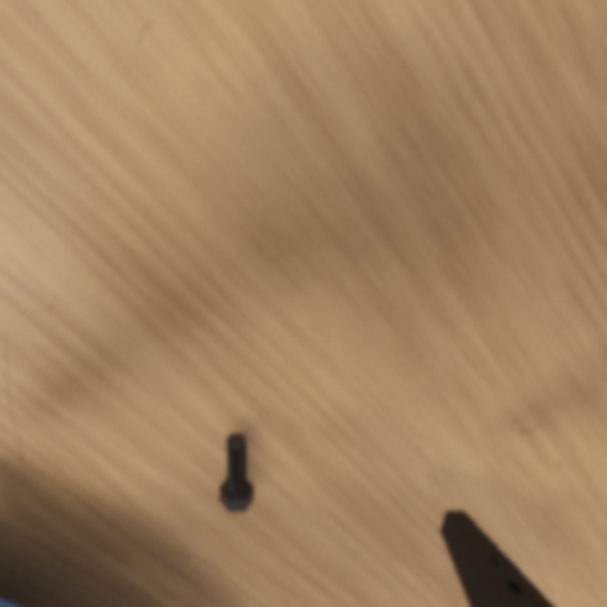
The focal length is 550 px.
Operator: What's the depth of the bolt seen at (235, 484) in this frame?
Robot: 5.3 inches
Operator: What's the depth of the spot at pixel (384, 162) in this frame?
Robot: 4.2 inches
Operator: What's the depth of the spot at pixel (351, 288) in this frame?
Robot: 4.7 inches
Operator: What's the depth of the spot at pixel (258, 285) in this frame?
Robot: 4.5 inches
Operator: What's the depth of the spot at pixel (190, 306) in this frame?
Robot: 4.5 inches
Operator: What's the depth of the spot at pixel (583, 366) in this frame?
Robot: 5.4 inches
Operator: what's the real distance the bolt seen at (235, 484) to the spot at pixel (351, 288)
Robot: 2.2 inches
